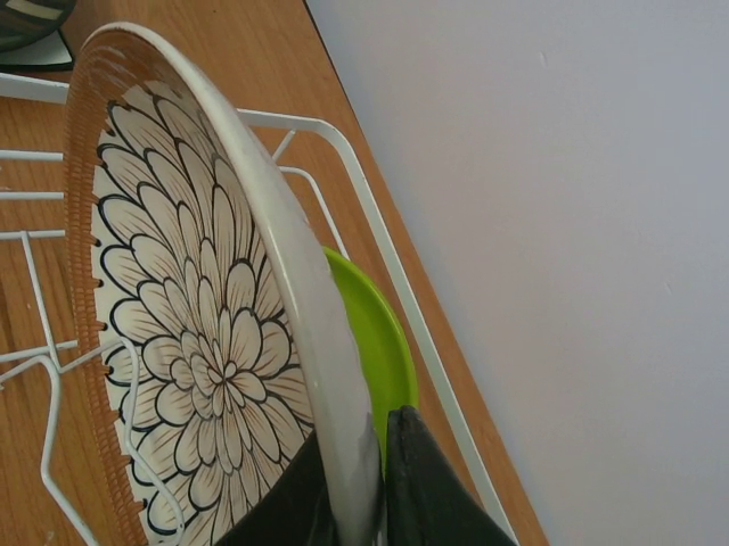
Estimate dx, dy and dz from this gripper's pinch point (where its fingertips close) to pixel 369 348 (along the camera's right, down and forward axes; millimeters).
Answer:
(1, 3, 108)

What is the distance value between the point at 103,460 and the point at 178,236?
0.110 metres

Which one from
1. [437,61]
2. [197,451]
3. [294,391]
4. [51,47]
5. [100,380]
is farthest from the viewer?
[437,61]

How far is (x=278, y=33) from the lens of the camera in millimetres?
481

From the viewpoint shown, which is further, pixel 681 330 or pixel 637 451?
pixel 637 451

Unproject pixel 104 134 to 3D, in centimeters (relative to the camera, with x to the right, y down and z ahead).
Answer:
(-9.6, -5.0, 16.2)

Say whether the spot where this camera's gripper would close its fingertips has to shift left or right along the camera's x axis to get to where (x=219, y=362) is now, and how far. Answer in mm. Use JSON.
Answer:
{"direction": "left", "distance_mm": 55}

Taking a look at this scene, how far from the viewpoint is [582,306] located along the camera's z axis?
1.256 ft

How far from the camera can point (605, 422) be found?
1.248 feet

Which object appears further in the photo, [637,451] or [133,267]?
[637,451]

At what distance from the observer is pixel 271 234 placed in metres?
0.064

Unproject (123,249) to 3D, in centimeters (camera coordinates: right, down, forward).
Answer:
(-10.1, -0.9, 18.5)

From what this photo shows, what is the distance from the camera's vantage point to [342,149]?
26.9 centimetres

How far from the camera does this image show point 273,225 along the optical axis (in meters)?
0.065

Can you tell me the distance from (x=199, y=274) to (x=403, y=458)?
11.8 centimetres

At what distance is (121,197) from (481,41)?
0.371m

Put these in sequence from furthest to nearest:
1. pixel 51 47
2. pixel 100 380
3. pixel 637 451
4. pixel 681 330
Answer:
pixel 637 451 → pixel 681 330 → pixel 51 47 → pixel 100 380

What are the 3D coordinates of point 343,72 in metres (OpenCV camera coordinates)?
(-0.025, -0.244, 0.545)

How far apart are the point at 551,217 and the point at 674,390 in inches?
6.57

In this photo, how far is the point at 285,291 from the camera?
63 millimetres

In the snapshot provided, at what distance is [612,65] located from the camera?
0.346m

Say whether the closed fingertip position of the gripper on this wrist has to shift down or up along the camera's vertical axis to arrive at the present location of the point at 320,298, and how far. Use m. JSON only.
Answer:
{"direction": "up", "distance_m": 0.028}

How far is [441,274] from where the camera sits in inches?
18.86

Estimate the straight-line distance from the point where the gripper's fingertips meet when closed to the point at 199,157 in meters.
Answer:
0.100

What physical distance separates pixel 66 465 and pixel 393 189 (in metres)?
0.394

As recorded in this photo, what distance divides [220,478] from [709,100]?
383mm

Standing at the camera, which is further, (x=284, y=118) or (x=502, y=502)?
(x=502, y=502)
